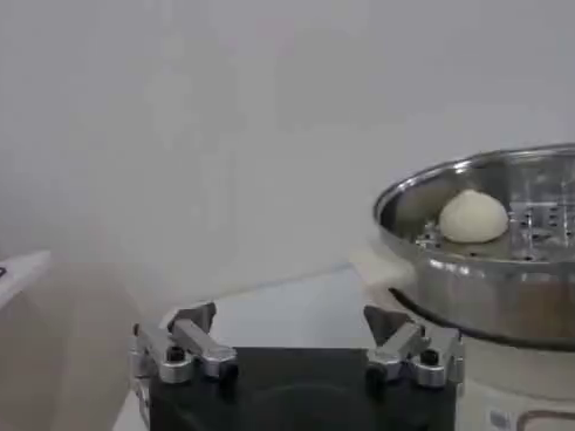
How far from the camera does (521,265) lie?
270mm

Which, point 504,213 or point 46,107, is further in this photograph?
point 46,107

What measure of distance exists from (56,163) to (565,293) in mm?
773

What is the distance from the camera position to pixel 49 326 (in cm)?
83.6

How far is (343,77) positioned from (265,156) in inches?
7.41

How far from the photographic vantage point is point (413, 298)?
359 mm

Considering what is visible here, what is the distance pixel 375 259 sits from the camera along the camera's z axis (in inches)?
14.70

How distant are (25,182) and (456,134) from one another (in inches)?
31.39

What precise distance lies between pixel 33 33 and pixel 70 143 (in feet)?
0.613

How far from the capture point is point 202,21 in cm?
61.9

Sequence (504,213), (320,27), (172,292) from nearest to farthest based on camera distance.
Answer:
1. (504,213)
2. (320,27)
3. (172,292)

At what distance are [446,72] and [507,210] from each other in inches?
10.53

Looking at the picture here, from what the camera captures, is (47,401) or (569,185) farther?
(47,401)

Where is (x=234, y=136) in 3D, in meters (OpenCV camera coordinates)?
(-0.094, -0.141, 0.686)

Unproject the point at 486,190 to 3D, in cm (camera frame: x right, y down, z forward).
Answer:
(25.5, -3.2, 50.5)

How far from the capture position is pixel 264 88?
2.150 ft

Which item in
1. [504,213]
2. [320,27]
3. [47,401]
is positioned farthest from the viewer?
[47,401]

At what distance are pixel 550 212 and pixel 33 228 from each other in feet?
2.861

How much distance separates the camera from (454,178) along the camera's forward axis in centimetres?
50.4

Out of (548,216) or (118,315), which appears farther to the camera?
(118,315)

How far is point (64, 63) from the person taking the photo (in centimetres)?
64.3

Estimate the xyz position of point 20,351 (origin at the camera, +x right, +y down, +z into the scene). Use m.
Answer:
(-0.618, 0.316, 0.863)

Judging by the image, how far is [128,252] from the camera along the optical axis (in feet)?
2.519
